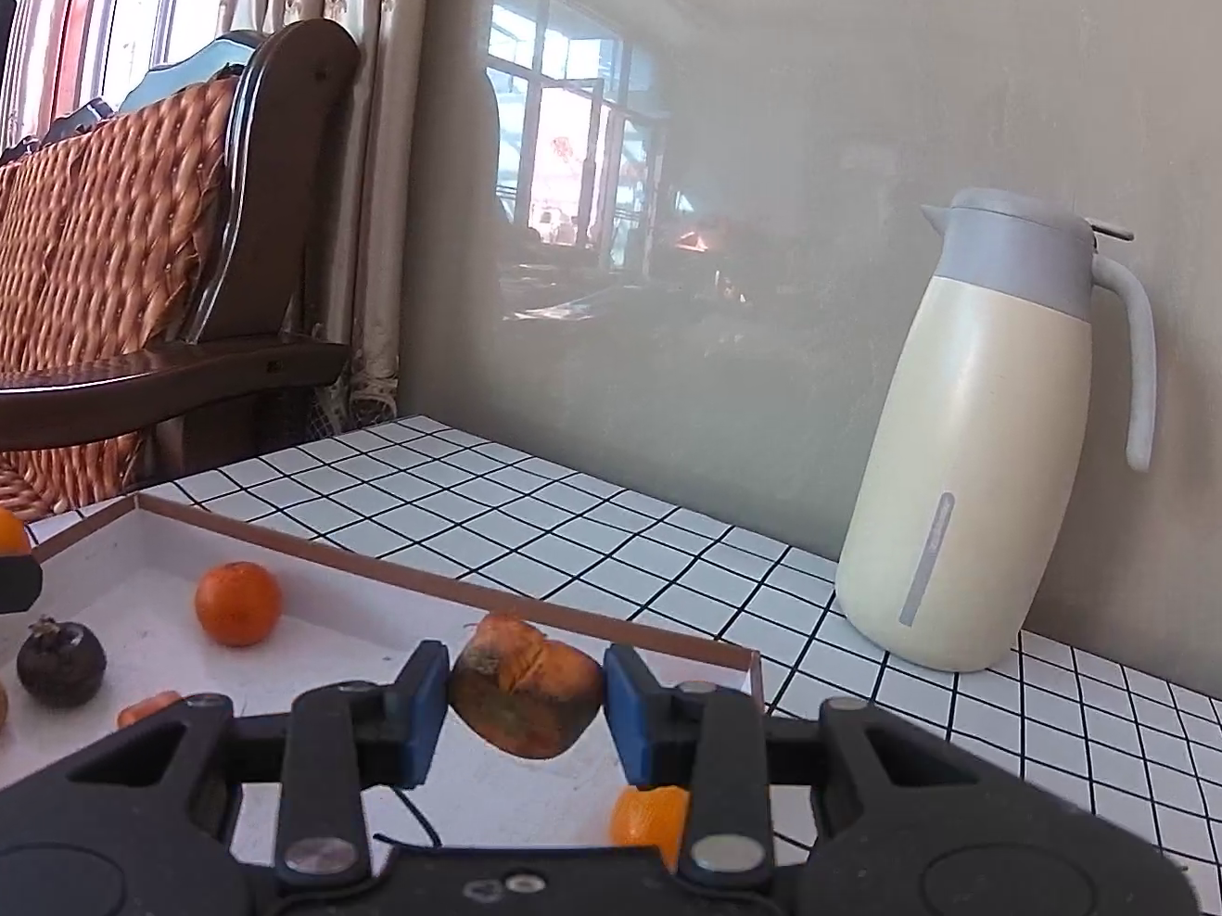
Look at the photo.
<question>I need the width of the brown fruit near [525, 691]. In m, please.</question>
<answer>~0.028 m.</answer>
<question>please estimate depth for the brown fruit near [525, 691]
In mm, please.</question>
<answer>~126 mm.</answer>
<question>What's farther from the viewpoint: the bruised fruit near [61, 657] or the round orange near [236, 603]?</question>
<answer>The round orange.</answer>
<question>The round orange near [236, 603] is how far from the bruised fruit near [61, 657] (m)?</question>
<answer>~0.089 m.</answer>
